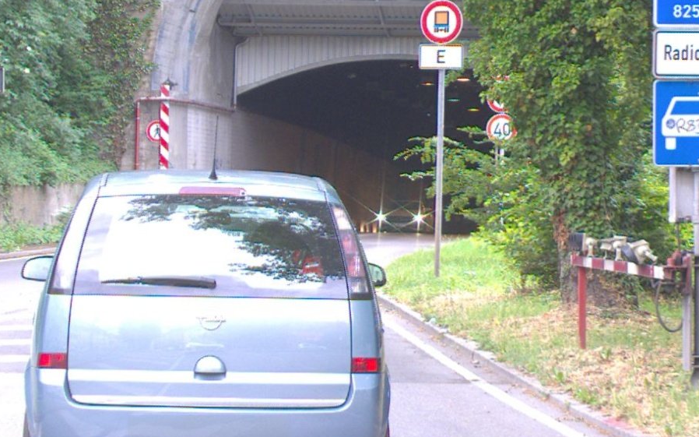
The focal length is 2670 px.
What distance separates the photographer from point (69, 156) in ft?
205

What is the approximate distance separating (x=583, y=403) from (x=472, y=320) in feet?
27.0

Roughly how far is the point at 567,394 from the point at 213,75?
186ft

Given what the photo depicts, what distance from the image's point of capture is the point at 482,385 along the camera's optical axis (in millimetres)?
21116

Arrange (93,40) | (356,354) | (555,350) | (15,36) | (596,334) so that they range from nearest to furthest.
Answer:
(356,354)
(555,350)
(596,334)
(15,36)
(93,40)

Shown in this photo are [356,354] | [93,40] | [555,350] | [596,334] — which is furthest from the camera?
[93,40]

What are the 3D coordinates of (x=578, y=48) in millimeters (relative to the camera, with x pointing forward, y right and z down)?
(24831, 2140, -1575)

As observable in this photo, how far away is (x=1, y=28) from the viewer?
57.8 m

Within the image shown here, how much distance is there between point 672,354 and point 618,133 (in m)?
3.81

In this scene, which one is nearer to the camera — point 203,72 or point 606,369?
point 606,369

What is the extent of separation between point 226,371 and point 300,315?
388 millimetres

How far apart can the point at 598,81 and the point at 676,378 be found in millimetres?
5613

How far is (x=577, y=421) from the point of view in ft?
59.0

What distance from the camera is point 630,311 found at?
2480 cm

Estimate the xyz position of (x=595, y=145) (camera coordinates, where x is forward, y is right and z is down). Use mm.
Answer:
(24950, 2309, -679)

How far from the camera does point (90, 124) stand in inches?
2704

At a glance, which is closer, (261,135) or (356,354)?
(356,354)

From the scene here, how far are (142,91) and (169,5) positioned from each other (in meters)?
2.45

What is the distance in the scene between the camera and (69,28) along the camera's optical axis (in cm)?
5955

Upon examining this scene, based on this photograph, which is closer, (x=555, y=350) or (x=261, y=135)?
(x=555, y=350)

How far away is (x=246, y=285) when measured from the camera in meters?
11.5

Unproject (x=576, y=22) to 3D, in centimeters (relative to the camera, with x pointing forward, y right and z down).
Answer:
(2506, 214, -183)

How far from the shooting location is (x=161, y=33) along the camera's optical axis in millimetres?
73258
